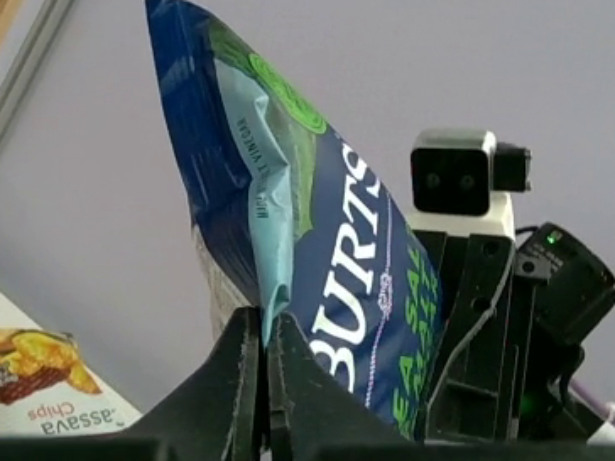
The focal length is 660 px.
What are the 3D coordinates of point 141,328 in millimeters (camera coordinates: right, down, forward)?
(-235, 138, 917)

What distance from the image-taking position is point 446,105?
0.80 m

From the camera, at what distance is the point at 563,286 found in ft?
1.28

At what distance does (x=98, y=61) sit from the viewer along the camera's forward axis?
3.049ft

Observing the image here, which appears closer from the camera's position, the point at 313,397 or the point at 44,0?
the point at 313,397

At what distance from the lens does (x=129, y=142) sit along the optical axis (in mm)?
918

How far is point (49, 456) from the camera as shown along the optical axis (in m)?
0.03

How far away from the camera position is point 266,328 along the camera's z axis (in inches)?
5.14

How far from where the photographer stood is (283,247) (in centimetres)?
13.7

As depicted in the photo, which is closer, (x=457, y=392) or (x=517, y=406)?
(x=457, y=392)

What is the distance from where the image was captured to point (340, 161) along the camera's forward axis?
182 millimetres

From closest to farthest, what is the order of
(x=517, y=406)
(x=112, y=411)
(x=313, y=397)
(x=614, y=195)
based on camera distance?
(x=313, y=397), (x=517, y=406), (x=112, y=411), (x=614, y=195)

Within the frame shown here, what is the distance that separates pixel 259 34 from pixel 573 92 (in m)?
0.39

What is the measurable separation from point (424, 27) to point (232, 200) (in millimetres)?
727

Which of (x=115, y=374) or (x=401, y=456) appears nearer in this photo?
(x=401, y=456)

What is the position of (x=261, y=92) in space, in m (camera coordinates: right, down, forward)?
(-0.010, -0.030, 0.145)

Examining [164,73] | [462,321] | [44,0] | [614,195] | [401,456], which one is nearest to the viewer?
[401,456]

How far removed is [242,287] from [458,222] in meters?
0.24

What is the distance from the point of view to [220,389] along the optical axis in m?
0.10

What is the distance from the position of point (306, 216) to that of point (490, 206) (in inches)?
8.57

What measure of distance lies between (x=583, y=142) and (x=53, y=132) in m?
0.71

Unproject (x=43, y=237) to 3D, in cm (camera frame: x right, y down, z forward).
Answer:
(-39.3, 1.0, 96.0)

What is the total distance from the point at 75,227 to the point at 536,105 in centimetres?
64.2
